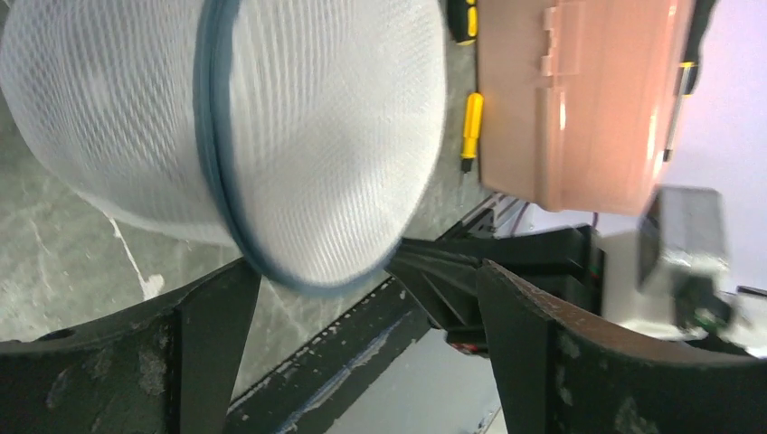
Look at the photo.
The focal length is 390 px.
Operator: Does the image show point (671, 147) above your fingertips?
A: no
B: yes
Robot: B
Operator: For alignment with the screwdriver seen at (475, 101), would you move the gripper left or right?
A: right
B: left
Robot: A
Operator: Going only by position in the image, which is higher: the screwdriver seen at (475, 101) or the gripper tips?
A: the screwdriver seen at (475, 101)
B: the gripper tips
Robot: A
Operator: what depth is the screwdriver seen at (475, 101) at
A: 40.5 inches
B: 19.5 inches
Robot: B
